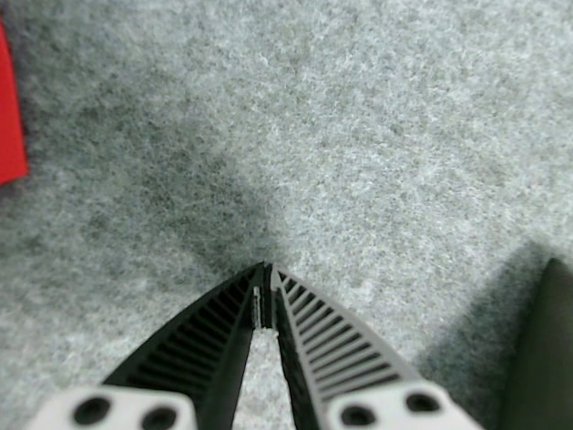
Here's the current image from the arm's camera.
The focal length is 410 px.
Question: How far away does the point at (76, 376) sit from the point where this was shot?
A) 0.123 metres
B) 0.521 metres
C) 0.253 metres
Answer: A)

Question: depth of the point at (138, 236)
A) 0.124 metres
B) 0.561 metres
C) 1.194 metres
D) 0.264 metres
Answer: A)

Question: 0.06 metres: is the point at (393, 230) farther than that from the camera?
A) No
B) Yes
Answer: B)

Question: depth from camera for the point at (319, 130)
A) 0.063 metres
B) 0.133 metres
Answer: B)

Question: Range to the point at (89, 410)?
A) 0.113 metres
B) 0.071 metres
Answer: B)

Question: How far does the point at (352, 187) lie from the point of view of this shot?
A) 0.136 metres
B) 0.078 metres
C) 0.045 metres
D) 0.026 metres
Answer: A)

